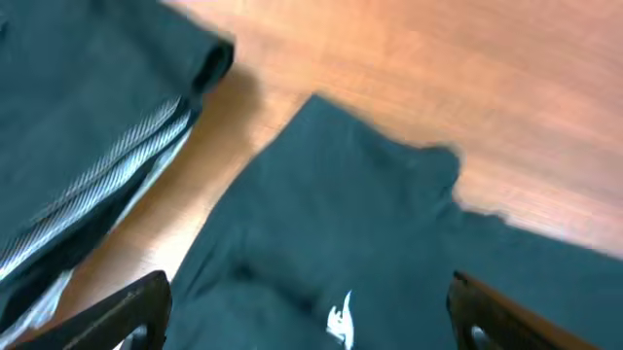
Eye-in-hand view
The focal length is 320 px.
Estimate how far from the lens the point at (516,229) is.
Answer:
26.3 cm.
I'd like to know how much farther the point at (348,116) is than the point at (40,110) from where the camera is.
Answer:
10.5 cm.
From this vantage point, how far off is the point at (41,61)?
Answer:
15.6 cm.
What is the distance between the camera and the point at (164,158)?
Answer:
18.3 cm.
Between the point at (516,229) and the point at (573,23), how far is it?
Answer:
21.8 cm.
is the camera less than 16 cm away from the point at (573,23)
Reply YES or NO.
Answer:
NO.
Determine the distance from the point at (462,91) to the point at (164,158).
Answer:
24.7 cm.
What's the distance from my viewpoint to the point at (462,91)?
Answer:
27.7 cm.
